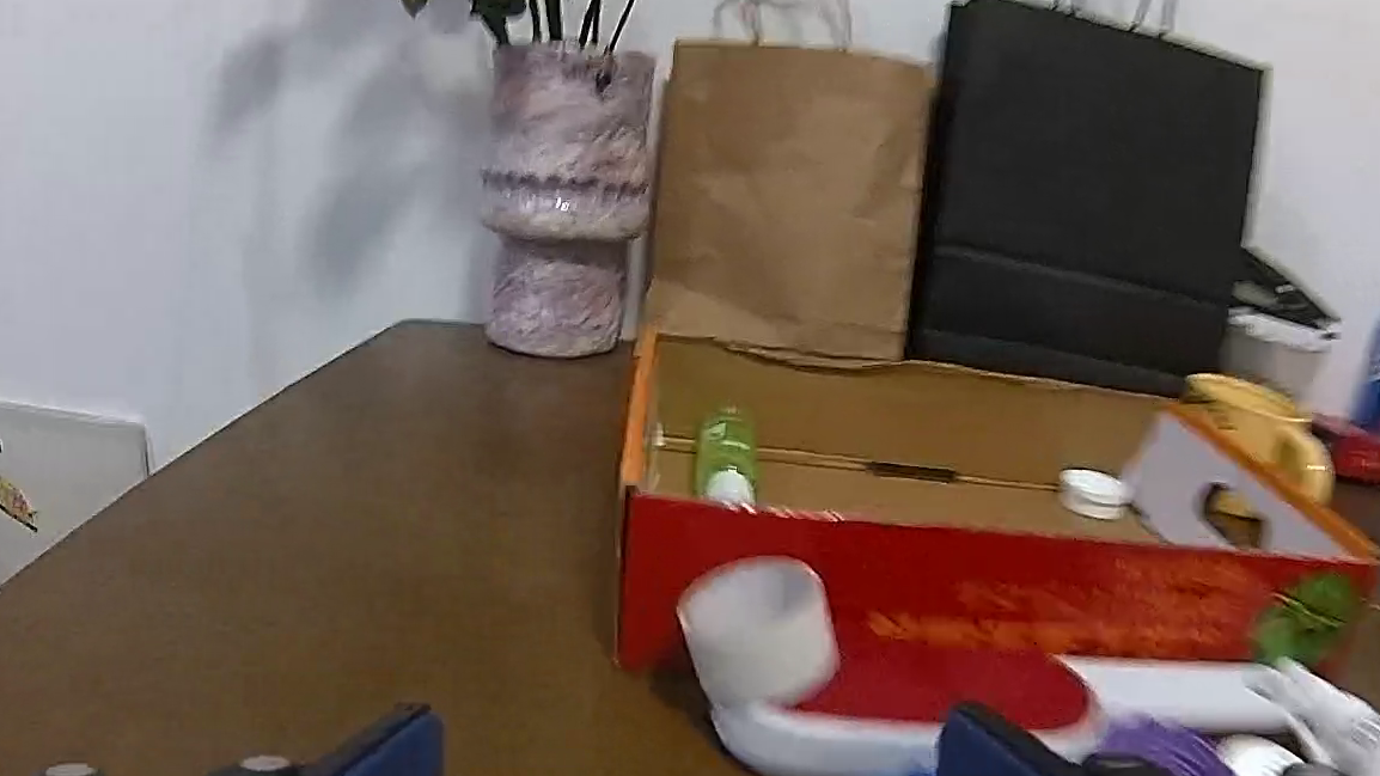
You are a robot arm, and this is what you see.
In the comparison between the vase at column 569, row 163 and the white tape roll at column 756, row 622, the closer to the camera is the white tape roll.
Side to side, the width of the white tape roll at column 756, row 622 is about 4 centimeters.
